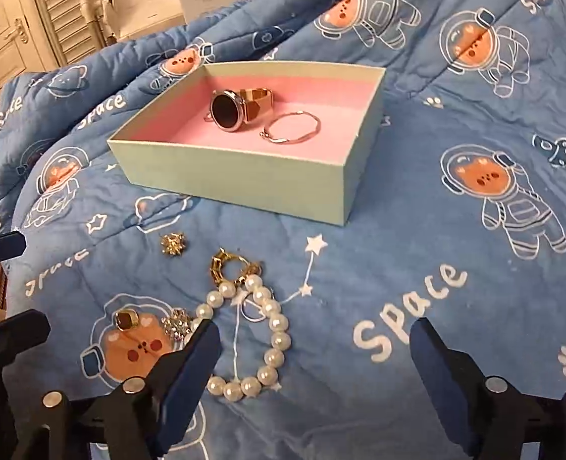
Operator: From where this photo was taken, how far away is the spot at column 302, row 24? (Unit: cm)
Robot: About 32.4 cm from the camera.
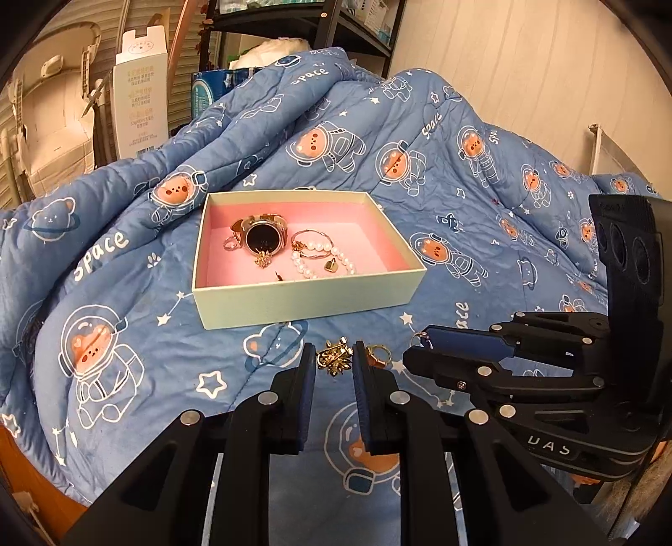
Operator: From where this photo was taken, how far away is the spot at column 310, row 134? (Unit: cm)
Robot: About 32.7 cm from the camera.
